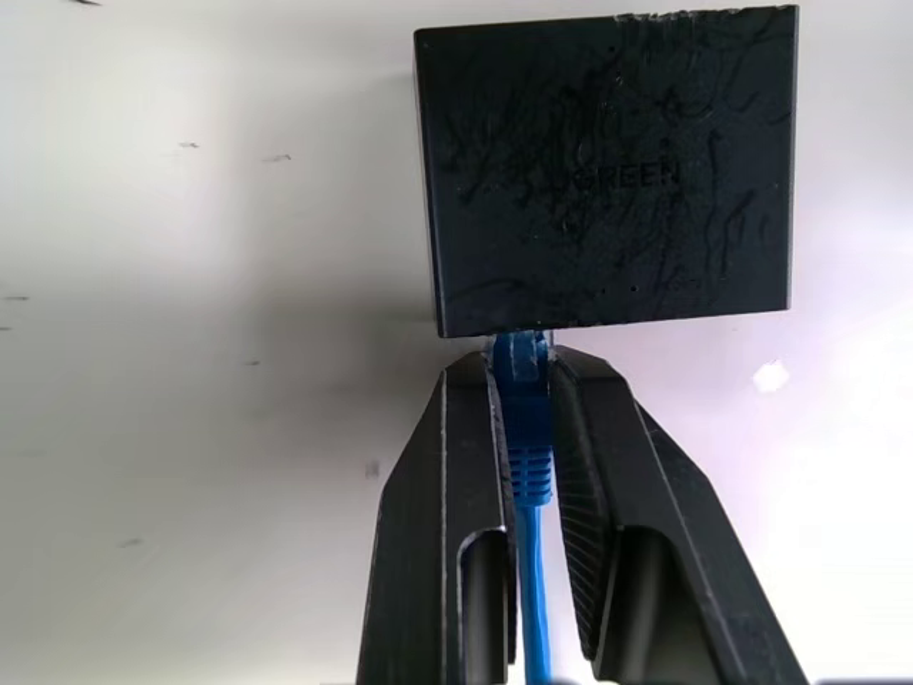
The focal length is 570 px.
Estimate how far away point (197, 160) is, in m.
0.092
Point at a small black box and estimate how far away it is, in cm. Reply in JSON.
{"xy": [605, 164], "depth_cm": 7.1}
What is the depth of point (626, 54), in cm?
6.8
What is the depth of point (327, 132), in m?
0.094
